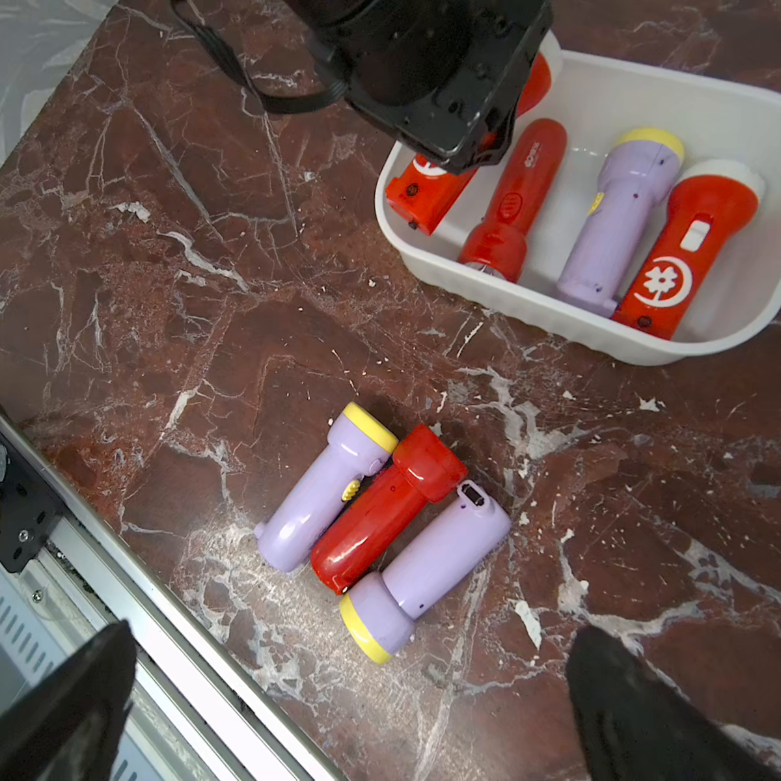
Prompt: Which direction of camera yaw, left or right, would take the red flashlight @ (515,204) farther from the middle of the image?
Response: left

Prompt: If I crop the image to keep only what lies left of the gripper, will the red flashlight @ (515,204) still be in the crop?
Response: no

Prompt: If you faced the camera, which of your ears, right or left, would be nearer to the white storage box @ (547,319)?
Response: left

